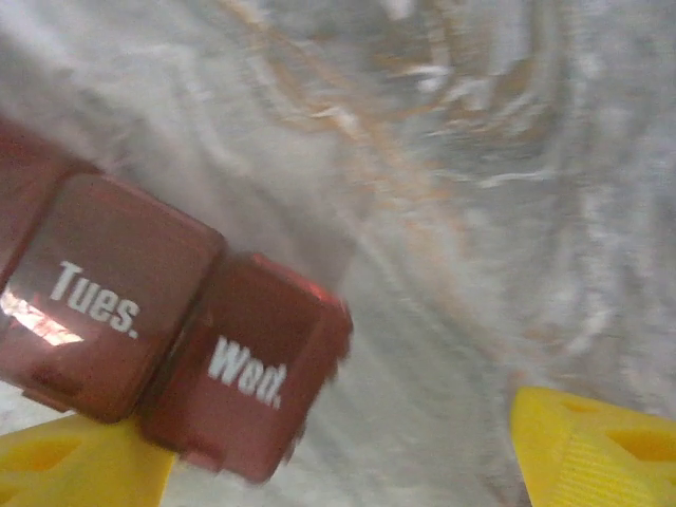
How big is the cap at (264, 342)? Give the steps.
Physical size ≈ 3.9 cm
Edge pixels: (197, 464), (301, 276)
Apparent size = sqrt((301 - 197)^2 + (464 - 276)^2) = 215 px
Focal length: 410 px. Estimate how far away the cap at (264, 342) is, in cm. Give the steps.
Depth = focal length * physical size / apparent size = 410 * 3.9 / 215 = 7.4 cm
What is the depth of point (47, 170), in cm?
6.8
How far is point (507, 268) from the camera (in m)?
0.105
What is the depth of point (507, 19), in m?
0.099
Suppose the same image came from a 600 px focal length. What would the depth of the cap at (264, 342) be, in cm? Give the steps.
Depth = focal length * physical size / apparent size = 600 * 3.9 / 215 = 10.9 cm
